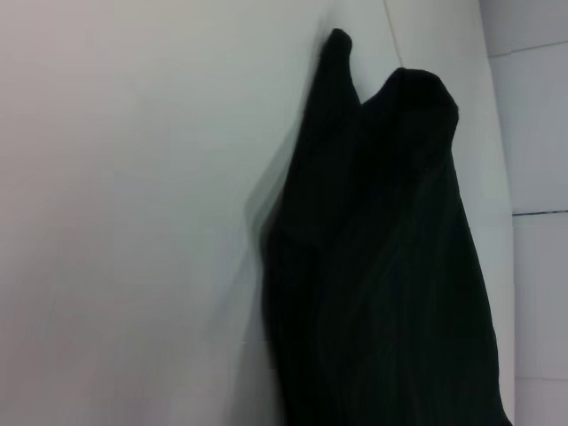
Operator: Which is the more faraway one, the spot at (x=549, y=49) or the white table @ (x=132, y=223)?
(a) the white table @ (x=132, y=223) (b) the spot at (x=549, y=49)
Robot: (b)
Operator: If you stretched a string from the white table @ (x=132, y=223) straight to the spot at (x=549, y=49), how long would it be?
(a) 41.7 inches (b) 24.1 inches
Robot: (a)
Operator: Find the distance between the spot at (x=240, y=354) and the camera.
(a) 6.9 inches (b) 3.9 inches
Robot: (a)
